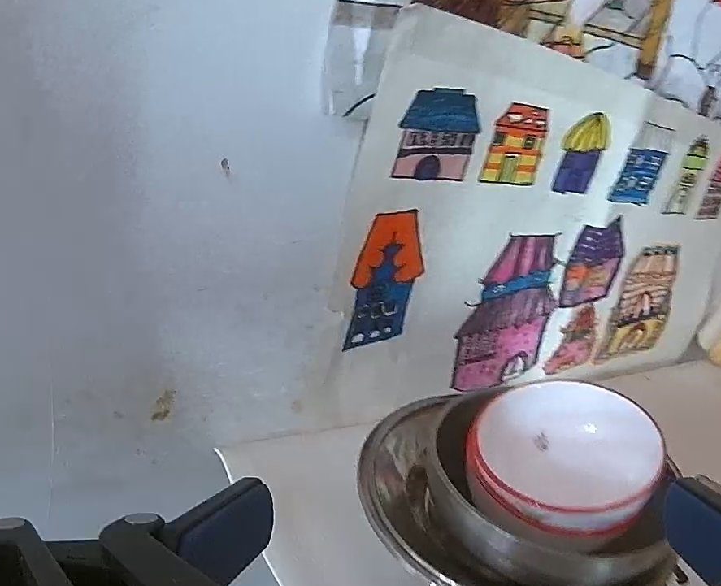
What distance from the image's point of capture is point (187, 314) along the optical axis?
28.4 cm

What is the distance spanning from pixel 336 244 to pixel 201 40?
0.397ft

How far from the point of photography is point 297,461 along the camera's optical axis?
1.049 ft

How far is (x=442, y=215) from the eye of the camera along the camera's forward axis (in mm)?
323

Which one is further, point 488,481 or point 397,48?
point 397,48

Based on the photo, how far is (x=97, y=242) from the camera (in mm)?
249

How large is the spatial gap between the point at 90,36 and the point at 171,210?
8.5cm

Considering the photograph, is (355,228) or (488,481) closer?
(488,481)

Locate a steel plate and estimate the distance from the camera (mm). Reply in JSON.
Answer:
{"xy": [393, 492], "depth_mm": 268}

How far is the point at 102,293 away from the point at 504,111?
0.726 ft

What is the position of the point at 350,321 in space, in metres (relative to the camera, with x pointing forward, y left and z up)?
(0.328, 0.005, -0.015)

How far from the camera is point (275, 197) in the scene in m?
0.28

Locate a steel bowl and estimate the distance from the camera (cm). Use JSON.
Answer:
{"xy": [527, 549], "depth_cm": 21.8}

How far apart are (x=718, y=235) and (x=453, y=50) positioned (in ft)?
1.09

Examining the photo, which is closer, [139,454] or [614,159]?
[139,454]

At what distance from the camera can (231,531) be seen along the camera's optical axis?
11.7 centimetres

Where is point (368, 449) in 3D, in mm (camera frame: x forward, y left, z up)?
(291, -3, -76)

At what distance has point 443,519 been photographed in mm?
243

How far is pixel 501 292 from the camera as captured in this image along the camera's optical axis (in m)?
0.37
